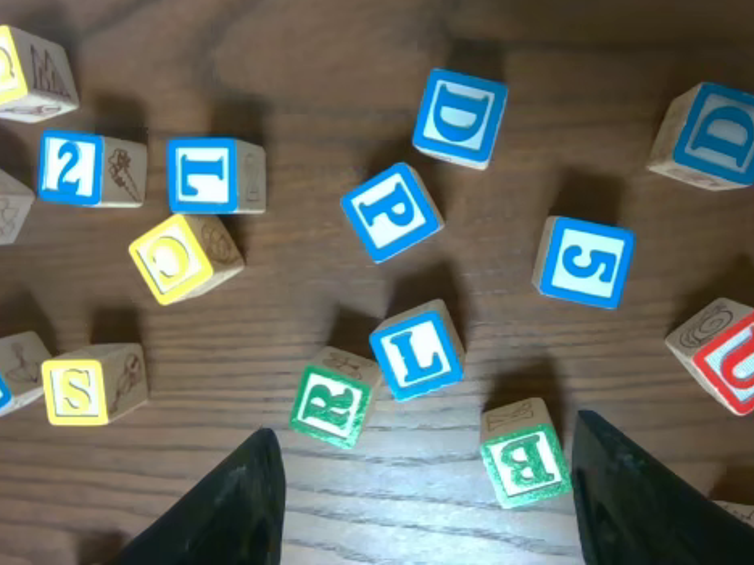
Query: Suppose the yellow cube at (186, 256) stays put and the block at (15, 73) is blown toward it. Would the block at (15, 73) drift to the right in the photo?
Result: yes
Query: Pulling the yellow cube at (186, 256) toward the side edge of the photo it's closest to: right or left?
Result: left
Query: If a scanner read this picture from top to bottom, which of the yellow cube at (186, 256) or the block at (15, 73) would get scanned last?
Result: the yellow cube
